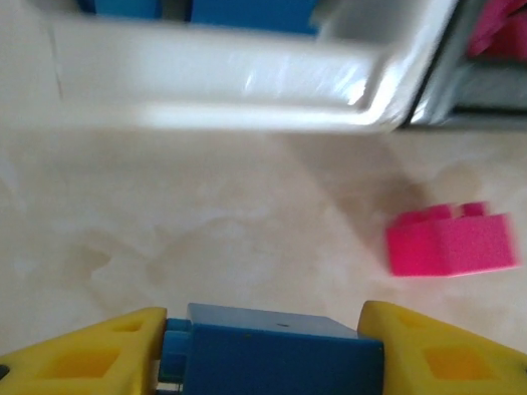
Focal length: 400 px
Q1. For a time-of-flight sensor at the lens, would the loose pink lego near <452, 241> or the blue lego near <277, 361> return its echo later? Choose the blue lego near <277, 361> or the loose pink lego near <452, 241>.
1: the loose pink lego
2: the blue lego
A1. 1

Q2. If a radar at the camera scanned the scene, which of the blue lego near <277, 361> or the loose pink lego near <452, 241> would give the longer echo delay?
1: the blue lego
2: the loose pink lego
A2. 2

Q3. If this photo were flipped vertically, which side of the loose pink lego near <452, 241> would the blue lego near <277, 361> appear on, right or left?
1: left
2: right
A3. 1

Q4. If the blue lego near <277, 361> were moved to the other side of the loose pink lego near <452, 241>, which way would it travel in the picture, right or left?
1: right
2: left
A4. 1

